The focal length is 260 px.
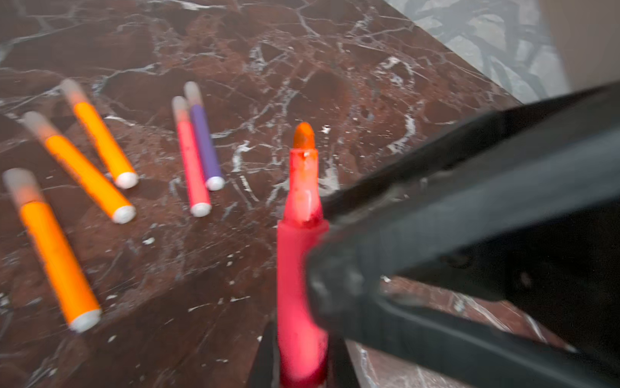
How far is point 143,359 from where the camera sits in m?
0.166

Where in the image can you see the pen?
(297, 265)

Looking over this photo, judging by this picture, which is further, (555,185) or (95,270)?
(95,270)

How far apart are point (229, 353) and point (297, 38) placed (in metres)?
0.418

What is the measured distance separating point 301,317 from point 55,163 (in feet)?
0.884

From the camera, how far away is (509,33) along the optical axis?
52.0 cm

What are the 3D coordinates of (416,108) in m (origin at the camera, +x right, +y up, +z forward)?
(0.162, 0.122, 0.394)

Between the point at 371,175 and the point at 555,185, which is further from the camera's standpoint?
the point at 371,175

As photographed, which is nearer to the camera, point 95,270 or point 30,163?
point 95,270

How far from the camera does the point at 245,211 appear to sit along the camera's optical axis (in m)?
0.237

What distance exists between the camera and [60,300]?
6.74 inches

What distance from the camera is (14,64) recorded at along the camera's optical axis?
10.19 inches

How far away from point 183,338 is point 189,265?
0.158 ft

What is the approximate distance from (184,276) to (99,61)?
265 millimetres

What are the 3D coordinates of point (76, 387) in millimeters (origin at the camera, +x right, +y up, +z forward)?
(-140, -108, 152)

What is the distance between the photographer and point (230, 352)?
18.0cm

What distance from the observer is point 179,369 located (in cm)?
16.8

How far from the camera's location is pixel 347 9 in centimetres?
52.4
